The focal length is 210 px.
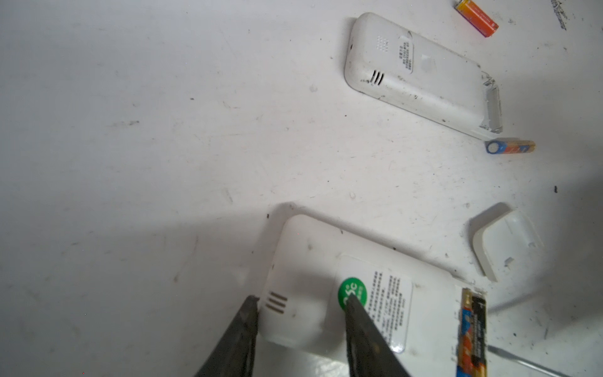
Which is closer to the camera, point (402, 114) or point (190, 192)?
point (190, 192)

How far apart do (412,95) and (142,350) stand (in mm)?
193

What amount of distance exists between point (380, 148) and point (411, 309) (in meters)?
0.088

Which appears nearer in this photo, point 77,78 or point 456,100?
point 77,78

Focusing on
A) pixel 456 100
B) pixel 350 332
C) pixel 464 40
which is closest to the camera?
pixel 350 332

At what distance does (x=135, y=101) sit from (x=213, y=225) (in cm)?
7.1

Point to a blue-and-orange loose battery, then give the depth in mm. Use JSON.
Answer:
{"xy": [510, 147], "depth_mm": 163}

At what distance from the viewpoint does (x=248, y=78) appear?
127 mm

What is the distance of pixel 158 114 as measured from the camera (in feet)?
0.358

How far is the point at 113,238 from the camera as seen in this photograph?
0.093 meters

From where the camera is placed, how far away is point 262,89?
0.418 feet

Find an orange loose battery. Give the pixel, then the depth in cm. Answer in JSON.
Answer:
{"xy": [476, 18], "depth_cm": 19.7}

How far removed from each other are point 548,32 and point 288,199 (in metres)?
0.357

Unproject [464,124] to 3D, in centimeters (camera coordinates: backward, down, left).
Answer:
(-15.4, -4.0, -12.0)

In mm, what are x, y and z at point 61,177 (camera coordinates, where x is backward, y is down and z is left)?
(-93, -2, 105)

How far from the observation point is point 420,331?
0.104 metres

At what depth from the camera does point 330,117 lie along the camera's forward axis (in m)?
0.136

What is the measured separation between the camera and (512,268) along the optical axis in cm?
14.9

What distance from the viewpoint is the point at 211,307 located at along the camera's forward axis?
0.098 metres
